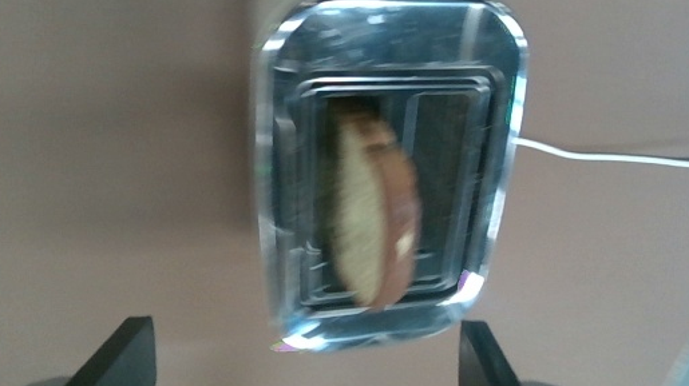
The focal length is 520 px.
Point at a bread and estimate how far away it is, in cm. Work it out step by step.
Position in the image: (375, 198)
Edges: (375, 307), (377, 115)
Size in the image = √((377 − 375)² + (307 − 115)²) = 192 px
Real size ≈ 10.7 cm
Distance = focal length × real size ÷ size in the image = 520 × 10.7 ÷ 192 = 29.0 cm
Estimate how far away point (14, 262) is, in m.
0.48
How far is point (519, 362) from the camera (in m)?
0.68
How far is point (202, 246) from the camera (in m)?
0.51
